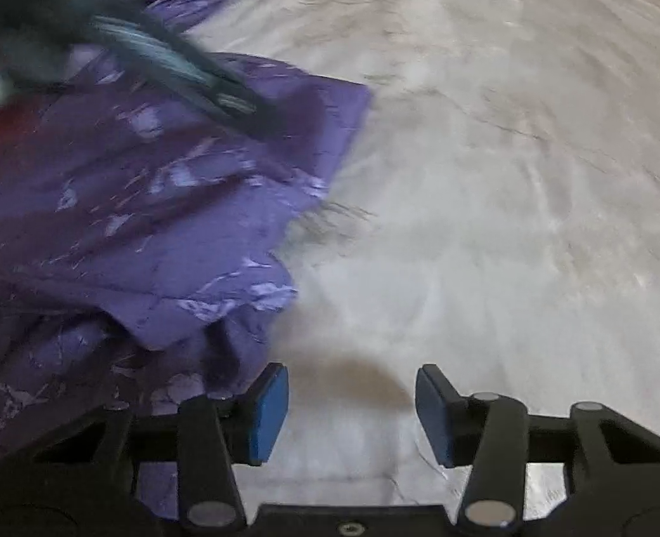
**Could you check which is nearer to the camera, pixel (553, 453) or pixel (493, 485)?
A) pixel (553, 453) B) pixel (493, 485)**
B) pixel (493, 485)

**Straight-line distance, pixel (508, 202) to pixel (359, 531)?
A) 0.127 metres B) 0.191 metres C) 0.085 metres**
B) 0.191 metres

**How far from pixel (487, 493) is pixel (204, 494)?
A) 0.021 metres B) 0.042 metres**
B) 0.042 metres

